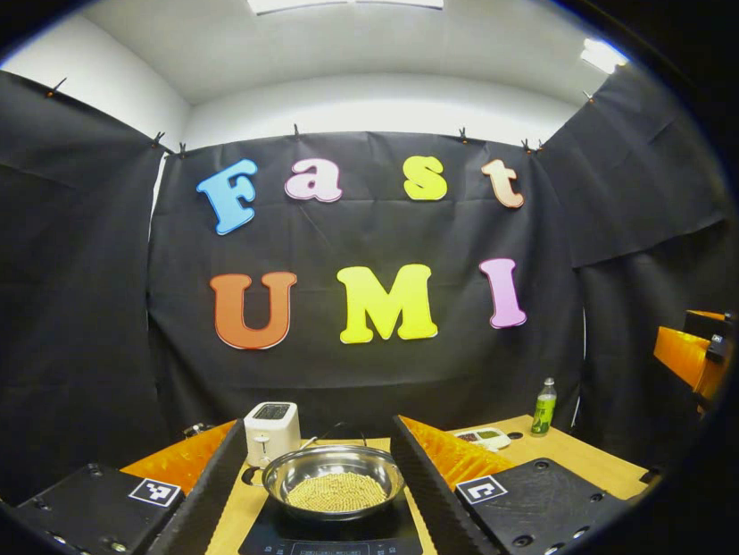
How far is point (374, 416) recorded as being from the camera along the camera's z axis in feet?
2.857

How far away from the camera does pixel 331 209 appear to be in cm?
105.1

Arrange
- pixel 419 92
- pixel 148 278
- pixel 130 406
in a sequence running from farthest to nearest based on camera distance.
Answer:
pixel 419 92
pixel 148 278
pixel 130 406

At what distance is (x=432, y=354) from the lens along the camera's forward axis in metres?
0.951

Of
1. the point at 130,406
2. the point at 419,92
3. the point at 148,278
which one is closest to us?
the point at 130,406

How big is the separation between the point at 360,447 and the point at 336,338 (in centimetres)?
49.5

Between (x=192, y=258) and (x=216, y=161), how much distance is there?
0.544 metres

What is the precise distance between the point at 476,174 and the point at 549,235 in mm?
444

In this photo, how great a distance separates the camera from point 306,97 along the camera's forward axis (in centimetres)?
172.4

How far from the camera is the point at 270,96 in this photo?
1.737m

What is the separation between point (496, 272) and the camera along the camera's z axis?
3.390ft

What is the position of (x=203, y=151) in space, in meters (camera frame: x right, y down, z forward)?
(-0.751, -0.711, 1.073)

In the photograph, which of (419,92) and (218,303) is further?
(419,92)

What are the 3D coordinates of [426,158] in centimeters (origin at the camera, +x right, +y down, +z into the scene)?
(26.9, -59.9, 116.0)

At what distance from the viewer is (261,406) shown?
0.676 m

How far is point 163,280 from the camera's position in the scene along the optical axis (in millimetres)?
881

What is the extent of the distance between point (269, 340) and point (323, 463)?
0.544 m

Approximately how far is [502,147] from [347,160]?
0.825m

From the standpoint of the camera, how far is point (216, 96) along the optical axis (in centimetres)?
173.1

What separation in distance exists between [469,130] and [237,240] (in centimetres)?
132.5

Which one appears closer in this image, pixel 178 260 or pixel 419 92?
pixel 178 260

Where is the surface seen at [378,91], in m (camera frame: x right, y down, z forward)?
(0.140, -1.540, 1.670)

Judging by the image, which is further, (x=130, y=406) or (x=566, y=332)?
(x=566, y=332)
